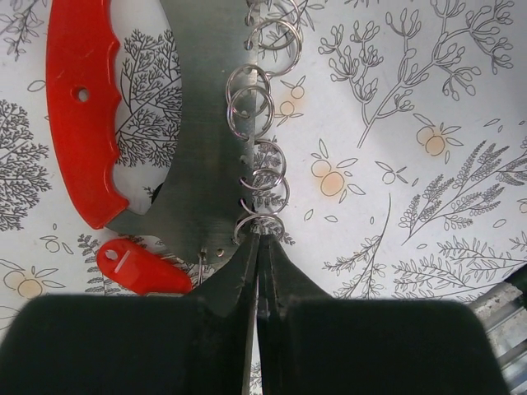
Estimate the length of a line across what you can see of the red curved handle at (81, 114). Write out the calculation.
True size ≈ 2.7 cm
Edges: (49, 116), (115, 112)
Apparent size = √((115 - 49)² + (116 - 112)²) = 66 px
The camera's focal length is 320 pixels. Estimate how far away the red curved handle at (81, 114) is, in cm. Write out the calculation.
Depth = focal length × true size / apparent size = 320 × 2.7 / 66 = 13.1 cm
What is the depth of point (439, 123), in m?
0.163
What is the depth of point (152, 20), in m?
0.138
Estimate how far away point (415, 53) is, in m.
0.155
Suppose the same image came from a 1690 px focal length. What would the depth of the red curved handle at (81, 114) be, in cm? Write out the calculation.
Depth = focal length × true size / apparent size = 1690 × 2.7 / 66 = 69.1 cm
